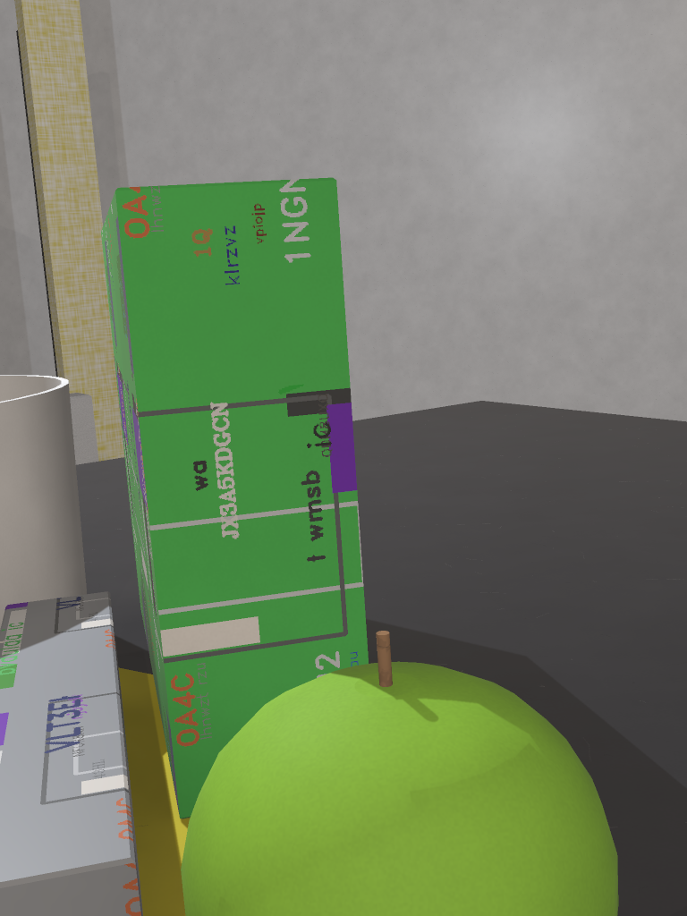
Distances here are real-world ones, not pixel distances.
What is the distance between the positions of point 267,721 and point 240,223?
5.59 inches

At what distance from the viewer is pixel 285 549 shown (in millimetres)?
299

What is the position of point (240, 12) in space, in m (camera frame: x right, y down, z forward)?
(-0.284, -1.222, 2.868)

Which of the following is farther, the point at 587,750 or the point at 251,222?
the point at 587,750

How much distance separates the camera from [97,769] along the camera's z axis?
0.797 ft

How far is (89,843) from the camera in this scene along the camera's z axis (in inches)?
8.31

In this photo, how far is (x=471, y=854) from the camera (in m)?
0.167

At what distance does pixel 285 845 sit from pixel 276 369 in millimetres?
148

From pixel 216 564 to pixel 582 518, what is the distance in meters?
0.375

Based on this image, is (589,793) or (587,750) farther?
(587,750)

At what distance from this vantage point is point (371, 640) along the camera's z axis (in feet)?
1.453

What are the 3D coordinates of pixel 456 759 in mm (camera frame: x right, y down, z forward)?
(19, 51, 177)

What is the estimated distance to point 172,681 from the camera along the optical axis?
0.974ft

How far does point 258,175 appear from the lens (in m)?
2.940

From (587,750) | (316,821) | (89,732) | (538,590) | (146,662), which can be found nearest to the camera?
(316,821)

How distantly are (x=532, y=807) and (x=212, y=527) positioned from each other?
0.463 feet

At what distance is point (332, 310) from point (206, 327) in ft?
0.116

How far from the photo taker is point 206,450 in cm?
28.9

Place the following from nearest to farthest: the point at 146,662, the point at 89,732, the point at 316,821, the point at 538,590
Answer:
the point at 316,821 < the point at 89,732 < the point at 146,662 < the point at 538,590

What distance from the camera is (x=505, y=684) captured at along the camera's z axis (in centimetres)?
38.8

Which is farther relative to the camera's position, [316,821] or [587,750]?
[587,750]

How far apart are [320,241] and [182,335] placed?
0.046 metres

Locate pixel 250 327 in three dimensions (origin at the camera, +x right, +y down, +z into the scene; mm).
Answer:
(-25, -36, 287)
